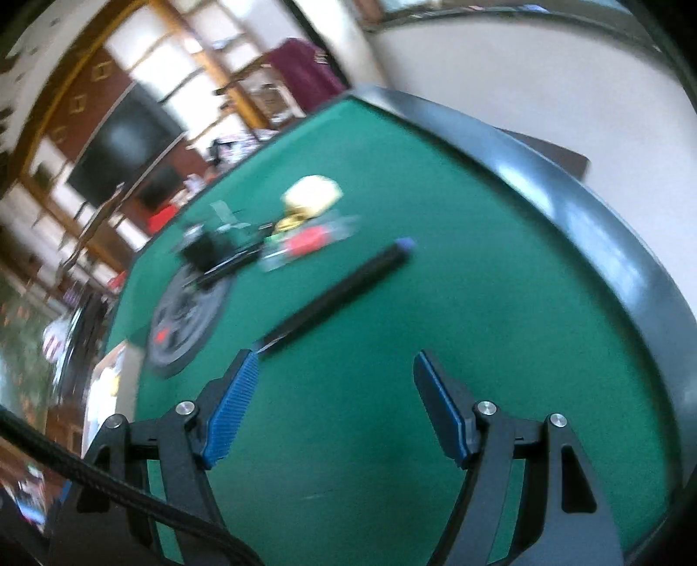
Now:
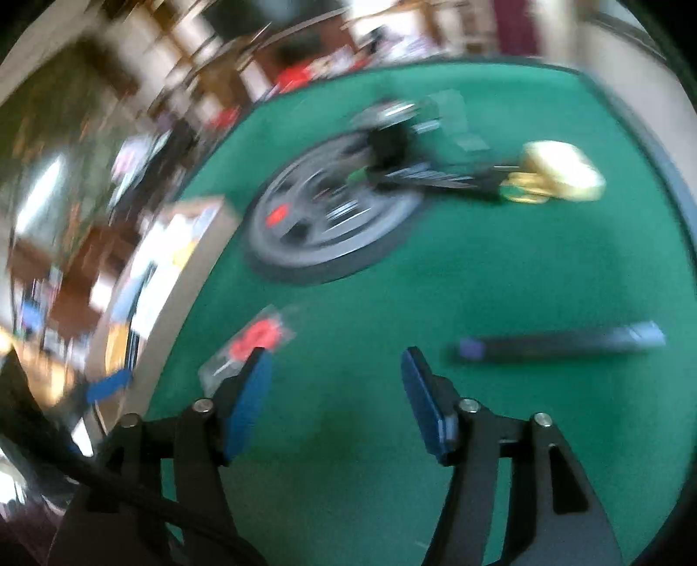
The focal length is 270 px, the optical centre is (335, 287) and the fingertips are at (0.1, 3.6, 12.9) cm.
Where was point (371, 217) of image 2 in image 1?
[205, 307]
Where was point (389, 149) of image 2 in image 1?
[204, 256]
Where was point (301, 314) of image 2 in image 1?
[185, 387]
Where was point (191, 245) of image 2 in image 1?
[116, 379]
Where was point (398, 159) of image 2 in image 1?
[213, 260]
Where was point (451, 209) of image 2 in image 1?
[246, 273]
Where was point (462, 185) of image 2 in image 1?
[248, 253]
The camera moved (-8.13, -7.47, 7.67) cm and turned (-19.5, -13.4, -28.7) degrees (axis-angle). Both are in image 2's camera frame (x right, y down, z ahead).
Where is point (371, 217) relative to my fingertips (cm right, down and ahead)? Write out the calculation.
Same point in image 1: (205, 307)
Lens distortion: too large to triangulate
Depth by eye ~ 21.9 cm
Right of the camera ~ 3.1 cm
Down from the camera ~ -5.8 cm
From the fingertips = (right, down, depth) - fingertips = (3.1, -5.8, 21.9) - (0.1, 3.6, 12.9) = (3.0, -9.4, 9.0) cm
Is that point where the fingertips would close? no
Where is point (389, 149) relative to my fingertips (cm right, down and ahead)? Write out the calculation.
Same point in image 1: (204, 256)
Lens distortion: too large to triangulate
Depth by eye ~ 23.2 cm
Right of the camera ~ 5.3 cm
Down from the camera ~ -13.3 cm
From the fingertips = (right, down, depth) - fingertips = (5.3, -13.3, 23.2) - (0.1, 3.6, 12.9) = (5.2, -16.9, 10.3) cm
Is that point where the fingertips would close? no
